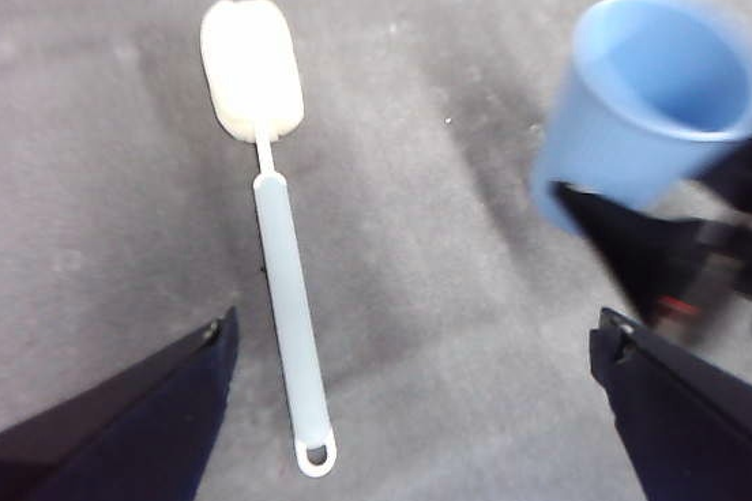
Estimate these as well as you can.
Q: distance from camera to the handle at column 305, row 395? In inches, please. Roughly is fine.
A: ~13 inches.
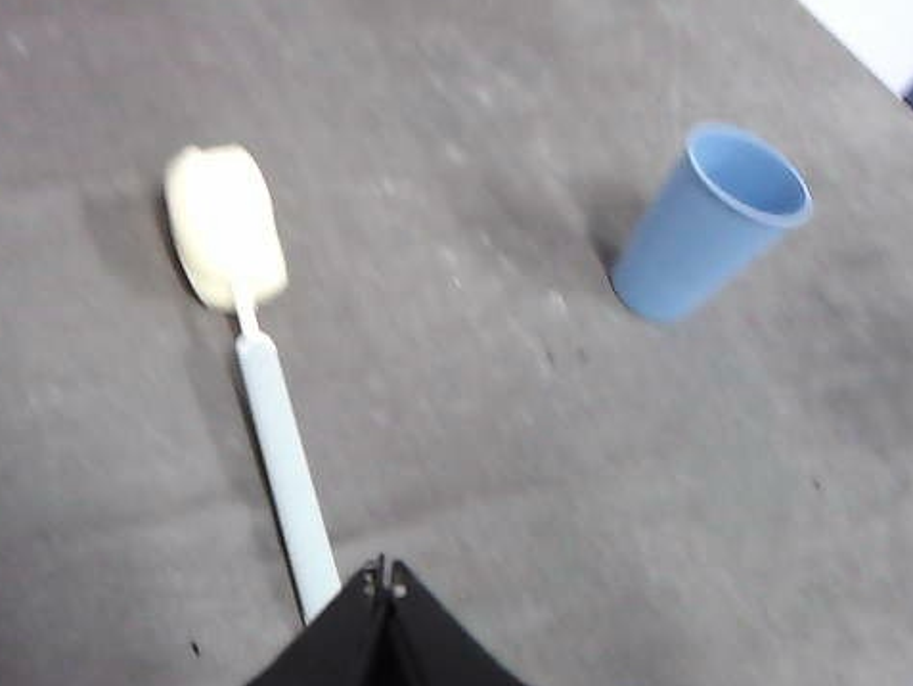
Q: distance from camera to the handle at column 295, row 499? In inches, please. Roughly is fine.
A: ~16 inches.
